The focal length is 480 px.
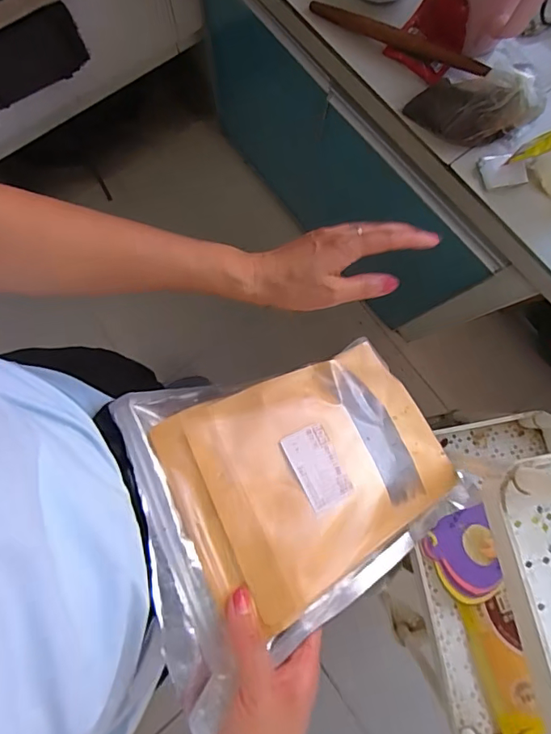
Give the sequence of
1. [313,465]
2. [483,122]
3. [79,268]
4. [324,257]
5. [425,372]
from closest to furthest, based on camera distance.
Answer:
[79,268], [324,257], [313,465], [483,122], [425,372]

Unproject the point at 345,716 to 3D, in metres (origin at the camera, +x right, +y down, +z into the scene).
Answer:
(0.197, 0.934, 1.620)

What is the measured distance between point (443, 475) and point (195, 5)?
96.2 cm

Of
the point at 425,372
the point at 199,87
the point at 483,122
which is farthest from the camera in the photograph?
the point at 425,372

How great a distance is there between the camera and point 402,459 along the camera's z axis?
43.8 centimetres

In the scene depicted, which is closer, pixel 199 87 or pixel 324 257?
pixel 324 257

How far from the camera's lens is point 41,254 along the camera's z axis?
314mm

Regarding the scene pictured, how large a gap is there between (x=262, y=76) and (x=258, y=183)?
320 mm

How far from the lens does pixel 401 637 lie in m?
0.929

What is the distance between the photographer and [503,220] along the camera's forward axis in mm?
583

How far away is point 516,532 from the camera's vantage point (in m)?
0.403

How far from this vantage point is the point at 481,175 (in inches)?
22.39

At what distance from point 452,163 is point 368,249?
11.95 inches

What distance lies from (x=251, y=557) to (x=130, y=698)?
0.144m

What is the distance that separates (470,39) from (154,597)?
0.685 m

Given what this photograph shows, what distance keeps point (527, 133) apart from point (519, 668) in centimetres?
65.1

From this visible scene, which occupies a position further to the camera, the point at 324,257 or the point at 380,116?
the point at 380,116

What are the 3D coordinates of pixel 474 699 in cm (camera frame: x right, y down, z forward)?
(23.6, 37.3, 67.7)

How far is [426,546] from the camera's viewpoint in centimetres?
67.5

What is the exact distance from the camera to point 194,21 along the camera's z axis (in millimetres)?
872

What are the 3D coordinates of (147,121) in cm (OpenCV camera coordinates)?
(-35.6, -68.8, 120.0)

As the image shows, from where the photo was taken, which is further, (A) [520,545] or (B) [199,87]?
(B) [199,87]

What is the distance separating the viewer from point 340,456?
16.09 inches
